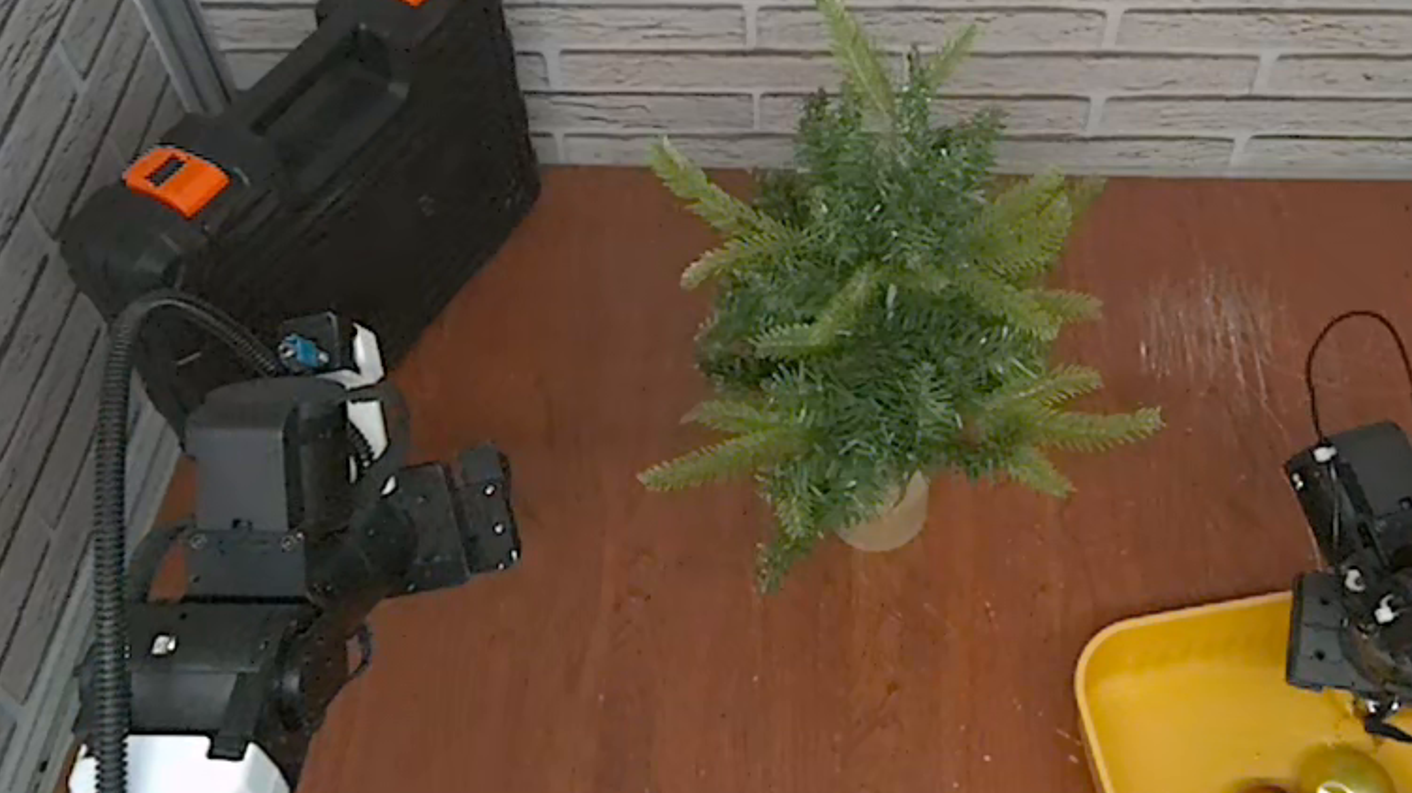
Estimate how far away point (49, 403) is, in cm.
96.7
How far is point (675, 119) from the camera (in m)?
1.231
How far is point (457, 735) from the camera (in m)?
0.909
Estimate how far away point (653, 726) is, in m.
0.912
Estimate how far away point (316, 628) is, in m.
0.540
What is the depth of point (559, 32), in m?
1.161
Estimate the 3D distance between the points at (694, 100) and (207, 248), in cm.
49.6
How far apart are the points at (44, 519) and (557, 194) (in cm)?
47.6
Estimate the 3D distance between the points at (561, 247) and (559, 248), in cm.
0.2
